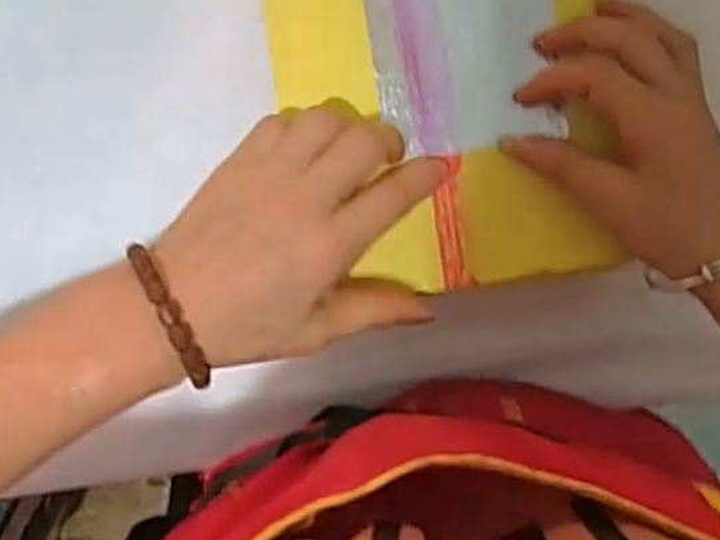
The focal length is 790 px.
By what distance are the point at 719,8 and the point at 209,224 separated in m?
0.317

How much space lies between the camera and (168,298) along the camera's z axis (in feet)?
0.985

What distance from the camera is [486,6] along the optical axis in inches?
14.01

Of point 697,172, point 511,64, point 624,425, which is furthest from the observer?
point 624,425

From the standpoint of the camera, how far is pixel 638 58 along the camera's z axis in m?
0.321

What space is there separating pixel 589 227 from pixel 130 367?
0.661 feet

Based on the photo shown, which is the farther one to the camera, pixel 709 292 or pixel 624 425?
pixel 624 425

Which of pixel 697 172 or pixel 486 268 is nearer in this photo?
pixel 697 172

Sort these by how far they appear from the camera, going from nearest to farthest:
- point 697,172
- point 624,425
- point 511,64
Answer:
point 697,172 < point 511,64 < point 624,425

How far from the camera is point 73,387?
29.3cm

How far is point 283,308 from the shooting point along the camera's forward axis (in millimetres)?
308

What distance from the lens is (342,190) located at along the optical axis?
30.9 centimetres

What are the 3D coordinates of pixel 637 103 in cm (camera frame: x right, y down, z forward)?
(11.5, -6.9, 31.5)

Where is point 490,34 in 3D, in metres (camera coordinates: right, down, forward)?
(0.061, -0.110, 0.357)

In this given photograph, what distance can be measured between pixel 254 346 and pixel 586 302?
23.2cm

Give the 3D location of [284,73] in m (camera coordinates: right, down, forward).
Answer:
(-0.034, -0.092, 0.363)

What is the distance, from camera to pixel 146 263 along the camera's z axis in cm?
30.9

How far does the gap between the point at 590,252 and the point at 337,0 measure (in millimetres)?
165

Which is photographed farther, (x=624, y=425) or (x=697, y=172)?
(x=624, y=425)

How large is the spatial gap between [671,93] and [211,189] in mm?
194

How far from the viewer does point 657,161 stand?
316 mm

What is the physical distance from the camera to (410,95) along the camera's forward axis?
1.186ft

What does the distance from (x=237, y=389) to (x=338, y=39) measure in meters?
0.191
